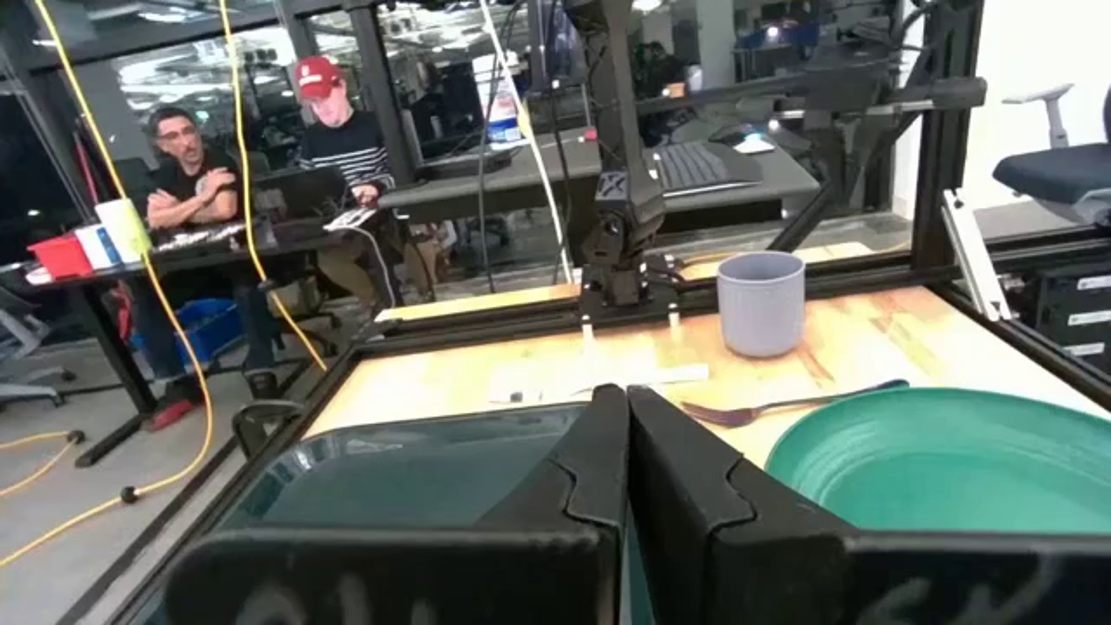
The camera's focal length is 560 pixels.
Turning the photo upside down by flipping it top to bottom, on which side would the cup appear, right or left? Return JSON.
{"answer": "right"}

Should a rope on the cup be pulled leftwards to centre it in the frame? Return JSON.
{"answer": "yes"}

